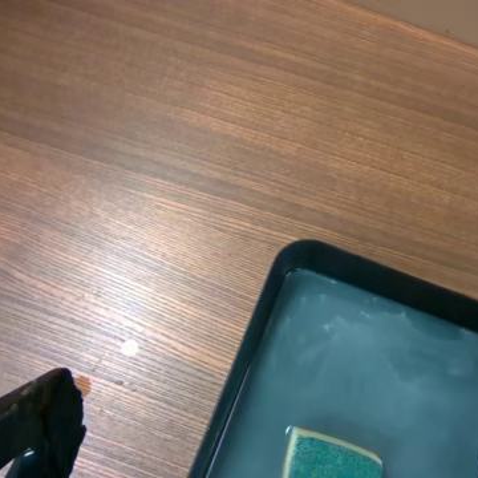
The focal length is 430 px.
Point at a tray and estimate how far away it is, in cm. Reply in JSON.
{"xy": [379, 363], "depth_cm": 30.2}
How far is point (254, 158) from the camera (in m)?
0.36
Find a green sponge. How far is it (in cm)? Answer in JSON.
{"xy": [323, 457], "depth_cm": 25.2}
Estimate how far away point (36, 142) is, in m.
0.35
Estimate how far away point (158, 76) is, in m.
0.38
